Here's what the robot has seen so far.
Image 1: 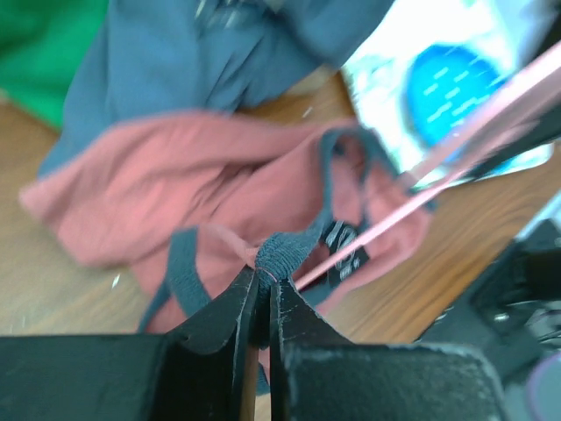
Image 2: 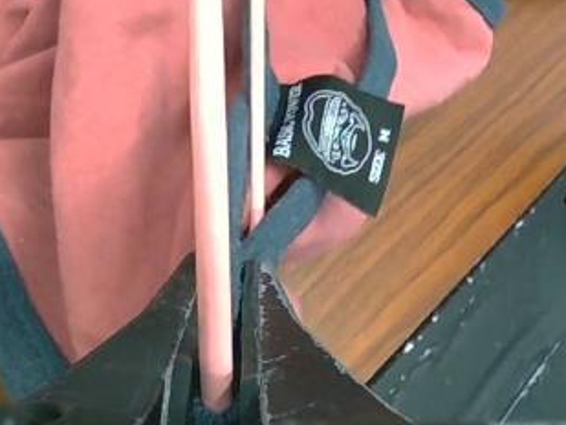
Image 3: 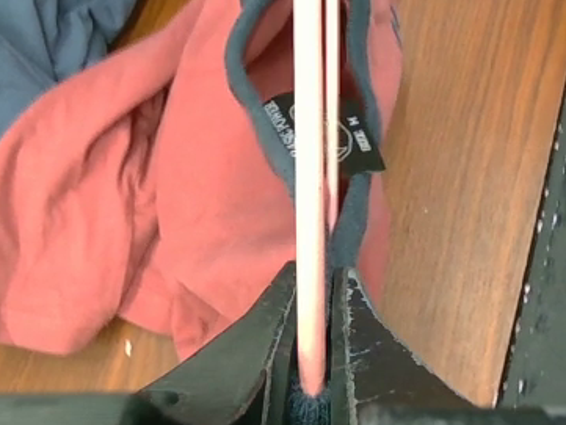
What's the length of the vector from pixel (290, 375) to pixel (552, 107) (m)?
0.366
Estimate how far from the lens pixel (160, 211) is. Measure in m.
0.371
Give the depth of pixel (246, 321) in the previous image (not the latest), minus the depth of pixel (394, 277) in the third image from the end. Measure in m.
-0.281
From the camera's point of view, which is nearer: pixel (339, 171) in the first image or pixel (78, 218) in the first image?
pixel (78, 218) in the first image
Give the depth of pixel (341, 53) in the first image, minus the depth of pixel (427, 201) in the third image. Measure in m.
-0.073
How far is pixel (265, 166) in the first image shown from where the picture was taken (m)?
0.321
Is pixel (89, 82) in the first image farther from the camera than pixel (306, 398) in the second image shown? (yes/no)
yes
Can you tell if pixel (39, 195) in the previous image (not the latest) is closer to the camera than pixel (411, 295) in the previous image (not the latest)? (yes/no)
yes
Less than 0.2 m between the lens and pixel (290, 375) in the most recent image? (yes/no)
yes
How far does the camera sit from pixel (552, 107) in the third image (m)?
0.398
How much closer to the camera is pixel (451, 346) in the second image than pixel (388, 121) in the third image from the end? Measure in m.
0.075
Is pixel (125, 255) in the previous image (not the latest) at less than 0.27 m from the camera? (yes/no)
yes
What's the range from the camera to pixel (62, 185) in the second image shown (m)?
0.191
